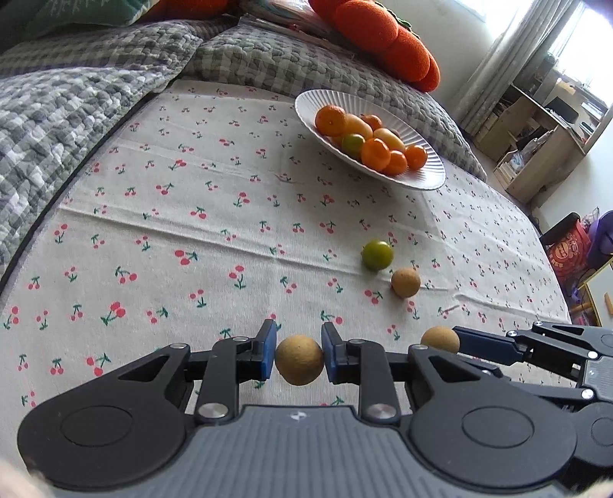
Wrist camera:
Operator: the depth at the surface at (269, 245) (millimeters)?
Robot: The camera is 226 mm from the surface at (269, 245).
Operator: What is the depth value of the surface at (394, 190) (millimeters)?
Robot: I'd say 335 mm.
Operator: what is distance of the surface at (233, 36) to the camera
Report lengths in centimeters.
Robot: It's 35.7 cm away.
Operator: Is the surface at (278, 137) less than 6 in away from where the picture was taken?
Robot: No
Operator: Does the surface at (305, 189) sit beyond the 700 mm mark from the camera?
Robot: No
